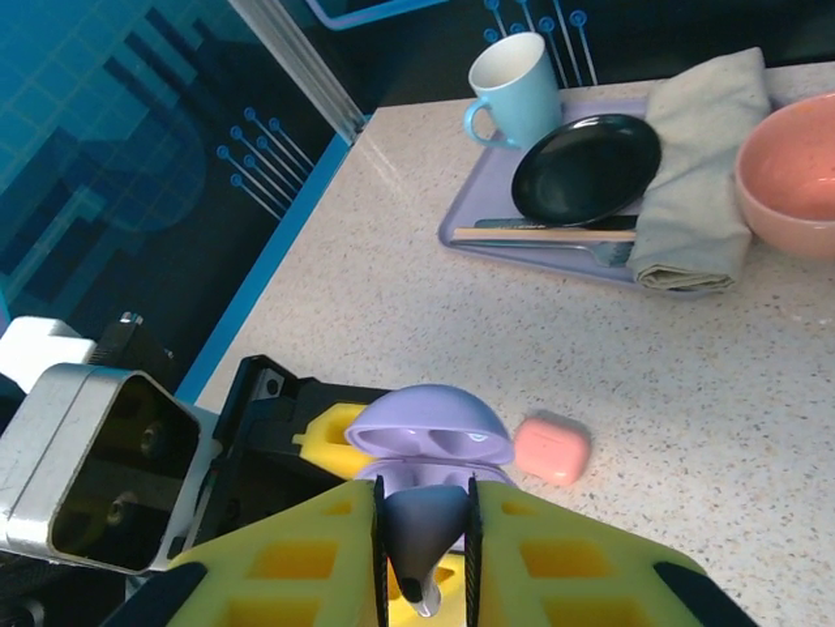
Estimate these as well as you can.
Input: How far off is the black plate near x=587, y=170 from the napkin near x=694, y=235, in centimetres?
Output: That's roughly 15 cm.
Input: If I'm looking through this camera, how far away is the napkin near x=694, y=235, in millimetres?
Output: 406 mm or so.
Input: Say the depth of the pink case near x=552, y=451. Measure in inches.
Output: It's roughly 16 in from the lens.
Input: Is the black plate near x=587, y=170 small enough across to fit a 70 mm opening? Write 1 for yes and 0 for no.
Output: 0
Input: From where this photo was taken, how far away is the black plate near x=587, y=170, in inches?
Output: 21 in or so.
